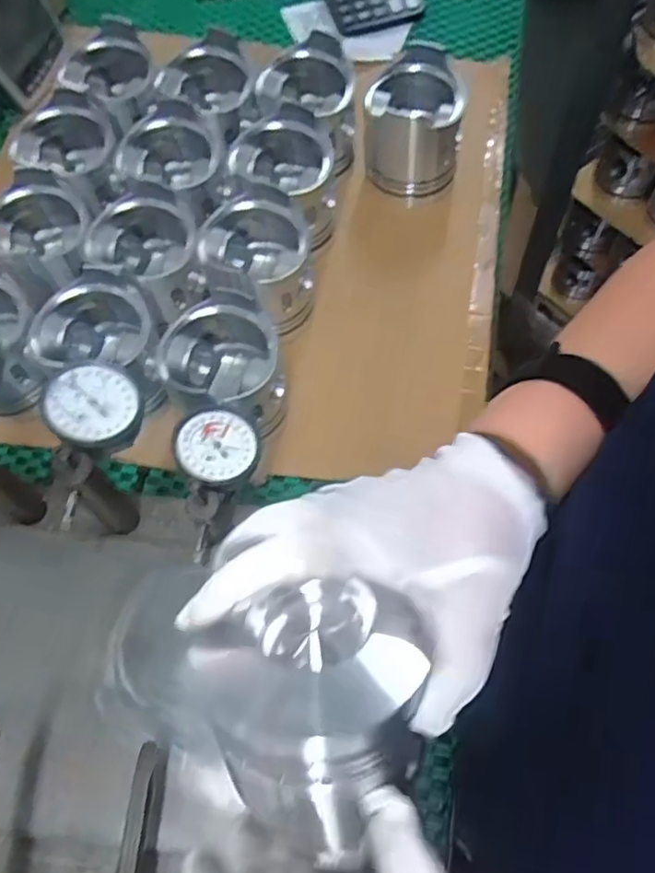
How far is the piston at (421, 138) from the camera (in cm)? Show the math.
Opposite edges: (414, 61), (414, 199)
True size ≈ 15.0 cm
Apparent size = 199 − 61 = 138 px
Focal length ≈ 610 px
Distance = focal length × true size / apparent size = 610 × 15.0 / 138 = 66.3 cm
